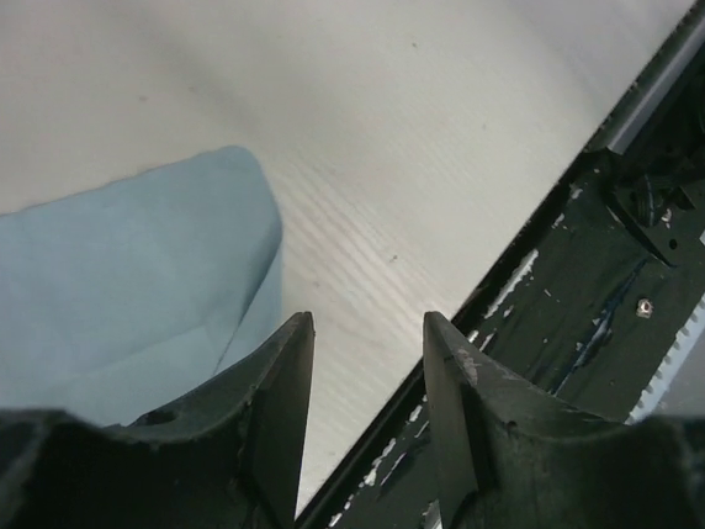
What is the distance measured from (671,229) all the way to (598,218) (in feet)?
0.159

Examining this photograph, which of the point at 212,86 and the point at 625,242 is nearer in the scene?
the point at 212,86

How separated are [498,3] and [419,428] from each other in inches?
8.75

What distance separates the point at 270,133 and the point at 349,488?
6.63 inches

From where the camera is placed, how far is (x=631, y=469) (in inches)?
1.39

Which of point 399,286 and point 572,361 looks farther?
point 572,361

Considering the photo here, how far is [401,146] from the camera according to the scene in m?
0.232

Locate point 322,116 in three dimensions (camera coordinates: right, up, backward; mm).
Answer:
(-14, 68, -221)

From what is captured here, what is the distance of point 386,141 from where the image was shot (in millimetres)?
230

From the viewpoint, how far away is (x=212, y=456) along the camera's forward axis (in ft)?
0.179

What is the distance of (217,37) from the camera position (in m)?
0.208

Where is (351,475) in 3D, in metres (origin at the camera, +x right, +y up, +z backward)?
(0.000, -0.100, -0.228)

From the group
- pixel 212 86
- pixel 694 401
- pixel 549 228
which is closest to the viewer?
pixel 212 86

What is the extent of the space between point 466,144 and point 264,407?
197 mm

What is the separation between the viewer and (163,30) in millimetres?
201

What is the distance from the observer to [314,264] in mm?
222

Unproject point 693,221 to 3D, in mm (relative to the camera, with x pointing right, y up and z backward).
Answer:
(204, 26, -277)

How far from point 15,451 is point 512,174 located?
24.9 centimetres

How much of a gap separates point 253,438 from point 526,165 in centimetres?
22.5

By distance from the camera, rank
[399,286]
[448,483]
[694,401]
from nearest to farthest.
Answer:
1. [448,483]
2. [399,286]
3. [694,401]

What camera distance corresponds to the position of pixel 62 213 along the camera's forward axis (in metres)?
0.193

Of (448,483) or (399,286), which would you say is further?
(399,286)

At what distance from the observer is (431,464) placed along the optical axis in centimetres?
23.9
